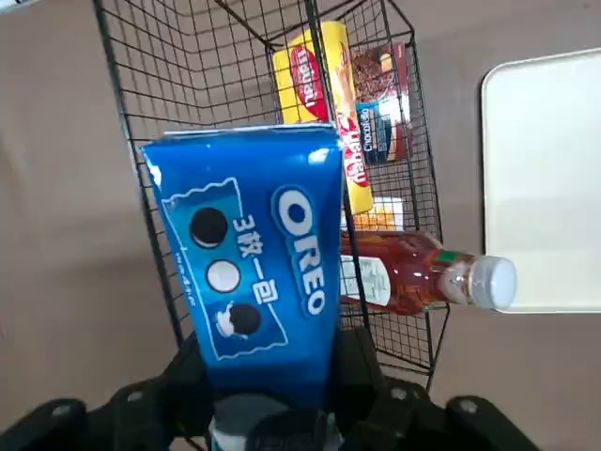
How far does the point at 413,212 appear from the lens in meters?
0.536

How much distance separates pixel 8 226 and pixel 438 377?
3.059ft

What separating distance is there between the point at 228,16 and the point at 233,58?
0.065 metres

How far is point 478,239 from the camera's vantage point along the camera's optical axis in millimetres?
580

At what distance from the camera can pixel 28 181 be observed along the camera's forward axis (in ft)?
2.465

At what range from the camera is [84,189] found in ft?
2.379

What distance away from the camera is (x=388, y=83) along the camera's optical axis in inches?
19.92

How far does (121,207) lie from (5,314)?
43.1 centimetres

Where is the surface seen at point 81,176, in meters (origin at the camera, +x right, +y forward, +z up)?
(-0.444, 0.720, 0.106)

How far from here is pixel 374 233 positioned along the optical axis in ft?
1.226

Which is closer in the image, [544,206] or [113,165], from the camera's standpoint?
[544,206]

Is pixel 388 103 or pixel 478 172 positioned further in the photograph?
pixel 478 172

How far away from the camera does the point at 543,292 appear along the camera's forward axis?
0.574 m

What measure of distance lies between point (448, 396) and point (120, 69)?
835 millimetres

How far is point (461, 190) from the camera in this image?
57.2cm

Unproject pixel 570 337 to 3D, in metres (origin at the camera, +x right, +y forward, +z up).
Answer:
(0.430, 0.579, -0.175)

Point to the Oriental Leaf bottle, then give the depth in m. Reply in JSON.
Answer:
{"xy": [394, 273], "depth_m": 0.319}

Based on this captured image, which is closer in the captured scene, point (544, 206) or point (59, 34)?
point (544, 206)
